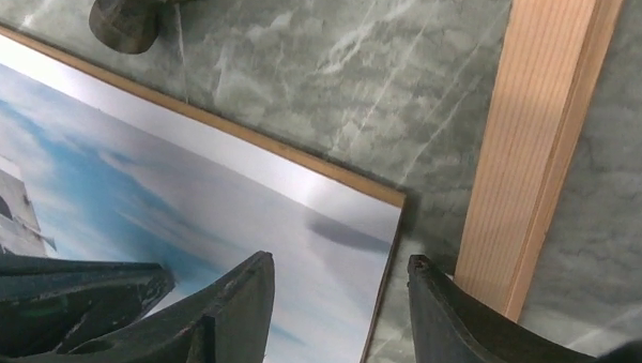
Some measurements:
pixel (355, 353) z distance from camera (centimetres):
18.7
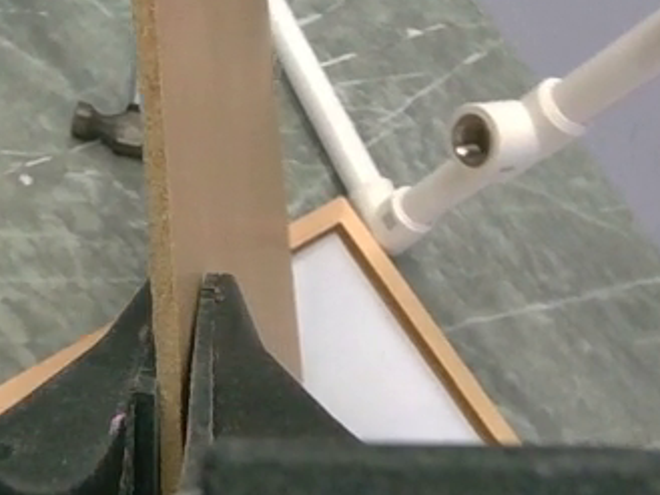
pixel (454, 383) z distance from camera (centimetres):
56.8
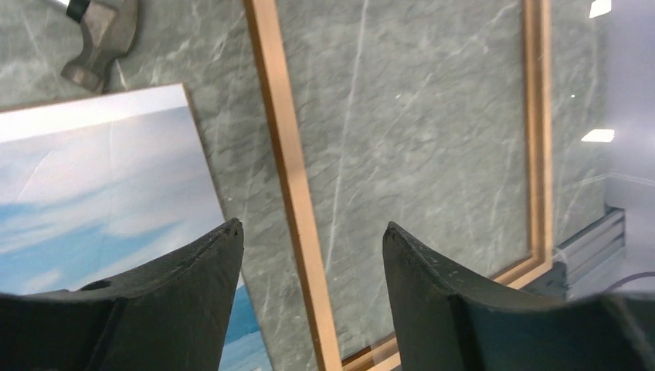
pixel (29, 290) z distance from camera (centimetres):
19.4
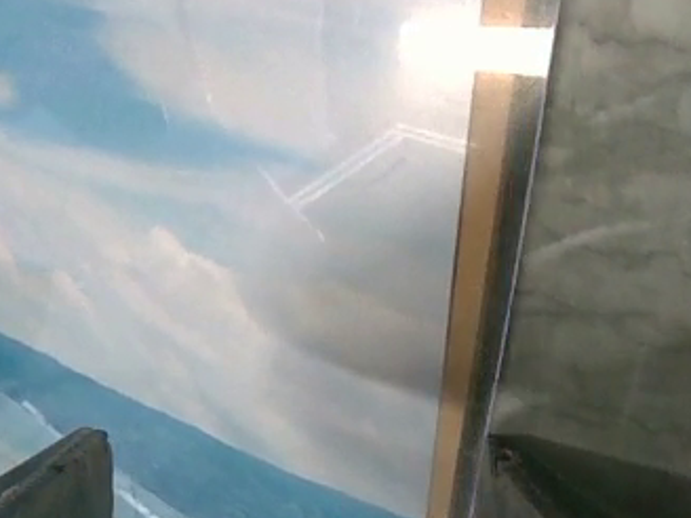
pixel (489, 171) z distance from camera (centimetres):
12.6
